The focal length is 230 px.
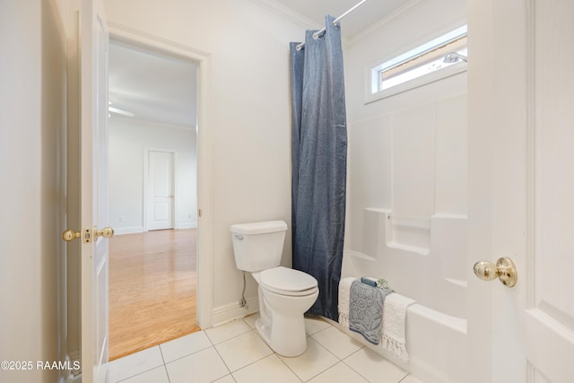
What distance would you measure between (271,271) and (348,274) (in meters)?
0.81

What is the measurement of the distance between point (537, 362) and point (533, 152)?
394mm

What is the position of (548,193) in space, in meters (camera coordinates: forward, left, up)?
(0.42, -0.47, 0.00)

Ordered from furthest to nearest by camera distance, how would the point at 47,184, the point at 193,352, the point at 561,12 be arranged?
the point at 193,352 → the point at 47,184 → the point at 561,12

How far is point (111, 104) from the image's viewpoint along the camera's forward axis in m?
4.18

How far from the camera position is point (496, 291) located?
0.56m

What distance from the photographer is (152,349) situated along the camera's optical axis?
150 centimetres

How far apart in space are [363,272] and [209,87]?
2.04 m

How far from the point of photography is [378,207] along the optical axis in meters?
2.12

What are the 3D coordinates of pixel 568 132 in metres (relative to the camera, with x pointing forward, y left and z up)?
(0.38, -0.46, 0.10)

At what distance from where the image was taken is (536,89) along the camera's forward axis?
43 cm

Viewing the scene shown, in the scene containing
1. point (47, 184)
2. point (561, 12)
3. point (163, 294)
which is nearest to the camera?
point (561, 12)

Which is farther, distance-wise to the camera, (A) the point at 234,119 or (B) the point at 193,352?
(A) the point at 234,119

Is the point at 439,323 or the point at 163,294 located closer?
the point at 439,323

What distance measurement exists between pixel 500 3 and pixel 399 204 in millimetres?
1615

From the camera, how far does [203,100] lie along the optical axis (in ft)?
5.62

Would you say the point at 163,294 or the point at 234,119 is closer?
the point at 234,119

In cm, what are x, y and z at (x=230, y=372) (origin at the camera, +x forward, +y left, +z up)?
(131, 32, -102)

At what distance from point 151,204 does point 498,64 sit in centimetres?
622

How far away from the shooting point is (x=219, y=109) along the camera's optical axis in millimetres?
1780

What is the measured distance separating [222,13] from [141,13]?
585mm

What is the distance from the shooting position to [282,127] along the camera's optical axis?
2.12 metres

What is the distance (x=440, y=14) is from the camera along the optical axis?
5.84 ft
